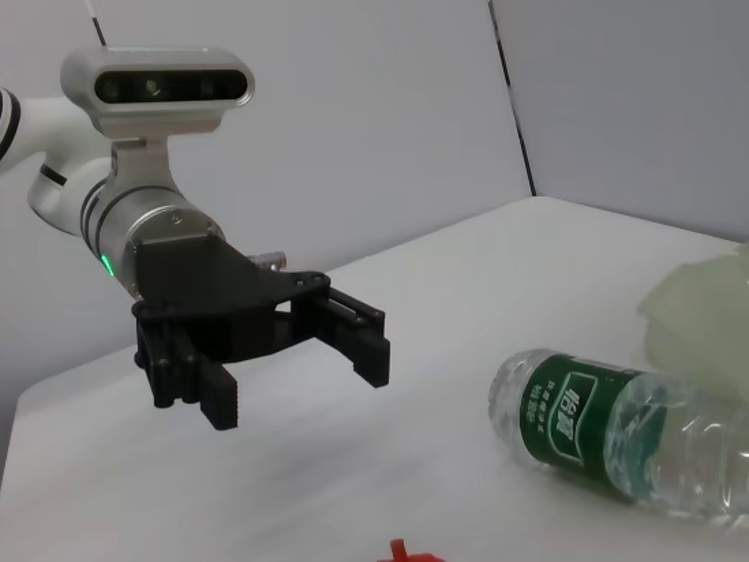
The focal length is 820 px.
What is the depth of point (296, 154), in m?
0.900
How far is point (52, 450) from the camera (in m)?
0.667
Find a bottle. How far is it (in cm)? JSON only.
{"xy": [682, 449], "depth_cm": 37.2}
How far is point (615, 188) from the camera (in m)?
0.828
